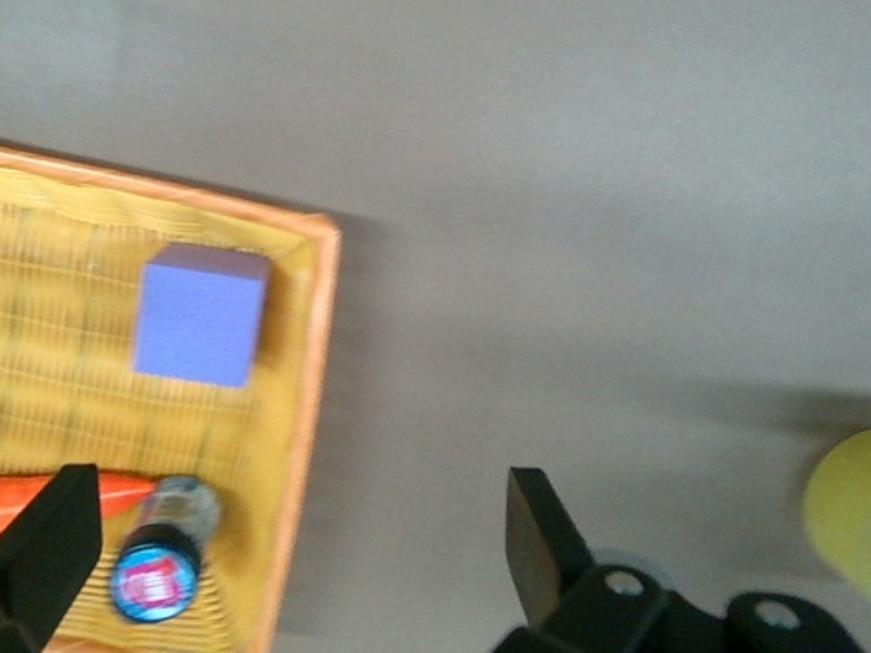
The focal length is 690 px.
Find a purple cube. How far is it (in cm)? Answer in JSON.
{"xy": [199, 314], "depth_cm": 35.7}
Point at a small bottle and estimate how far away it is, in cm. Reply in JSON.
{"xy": [159, 570], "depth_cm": 35.9}
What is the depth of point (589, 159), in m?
0.422
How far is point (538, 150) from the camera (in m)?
0.420
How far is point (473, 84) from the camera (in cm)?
41.3
